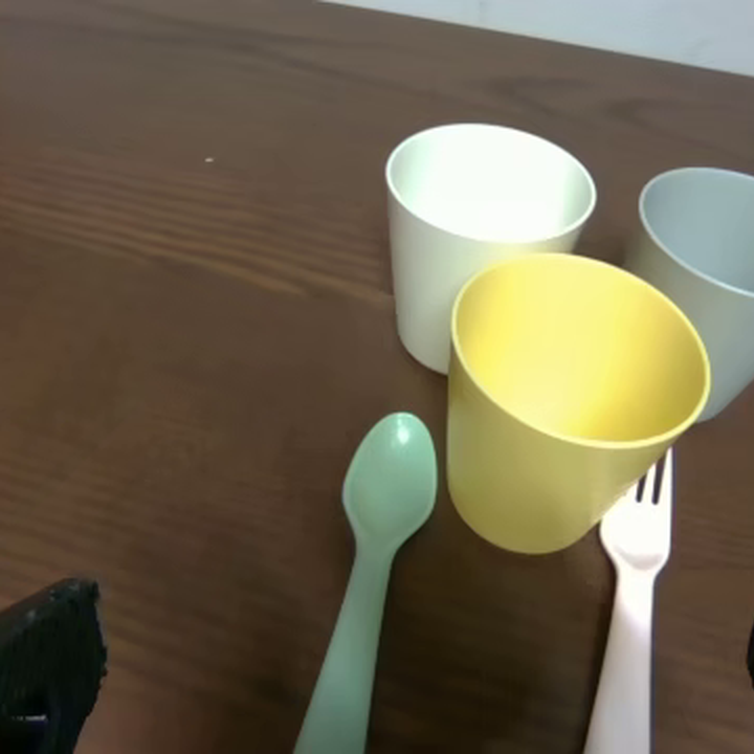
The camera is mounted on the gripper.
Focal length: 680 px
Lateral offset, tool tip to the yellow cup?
right: 58 mm

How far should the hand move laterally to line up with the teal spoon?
left: 8 mm

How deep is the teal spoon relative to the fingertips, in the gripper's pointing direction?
roughly 138 mm

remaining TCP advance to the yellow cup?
roughly 151 mm

